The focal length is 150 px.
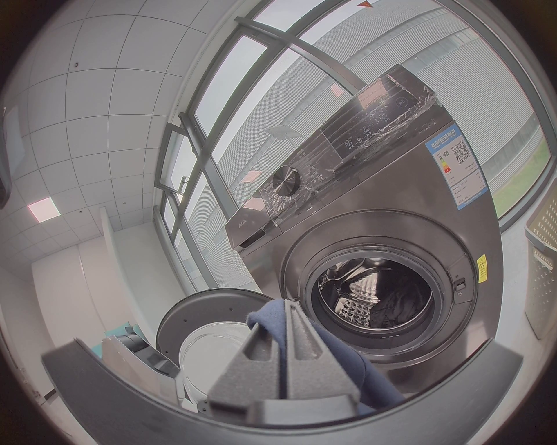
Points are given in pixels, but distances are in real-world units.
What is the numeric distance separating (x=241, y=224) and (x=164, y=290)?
3.766 meters

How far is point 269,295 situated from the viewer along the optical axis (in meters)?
0.445

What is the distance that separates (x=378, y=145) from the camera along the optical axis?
0.181 meters

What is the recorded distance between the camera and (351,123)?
0.646 feet

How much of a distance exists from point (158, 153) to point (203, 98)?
3.703 ft

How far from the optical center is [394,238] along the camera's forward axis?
214 mm

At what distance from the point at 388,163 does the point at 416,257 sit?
0.160 meters

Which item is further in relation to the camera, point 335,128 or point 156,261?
point 156,261

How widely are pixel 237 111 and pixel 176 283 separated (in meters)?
3.697

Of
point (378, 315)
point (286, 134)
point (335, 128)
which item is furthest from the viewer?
point (286, 134)

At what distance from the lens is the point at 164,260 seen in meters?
3.024

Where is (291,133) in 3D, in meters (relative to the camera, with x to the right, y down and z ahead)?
(0.094, -0.678, 1.068)

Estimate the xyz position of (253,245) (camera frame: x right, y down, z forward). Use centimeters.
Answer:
(-7.1, 6.8, 41.3)

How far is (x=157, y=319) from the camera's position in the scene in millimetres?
2321

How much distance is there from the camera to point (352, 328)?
360mm

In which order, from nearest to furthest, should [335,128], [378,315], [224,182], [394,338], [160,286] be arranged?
[335,128] < [394,338] < [378,315] < [224,182] < [160,286]

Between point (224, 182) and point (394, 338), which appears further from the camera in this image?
point (224, 182)

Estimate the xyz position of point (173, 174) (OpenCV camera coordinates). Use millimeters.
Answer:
(-1909, -846, 2312)

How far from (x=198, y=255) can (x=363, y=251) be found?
2.740m

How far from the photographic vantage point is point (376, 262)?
489mm

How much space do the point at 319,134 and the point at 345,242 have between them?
0.660ft

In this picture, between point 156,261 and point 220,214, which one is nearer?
point 220,214

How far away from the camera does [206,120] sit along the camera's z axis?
1.505 metres
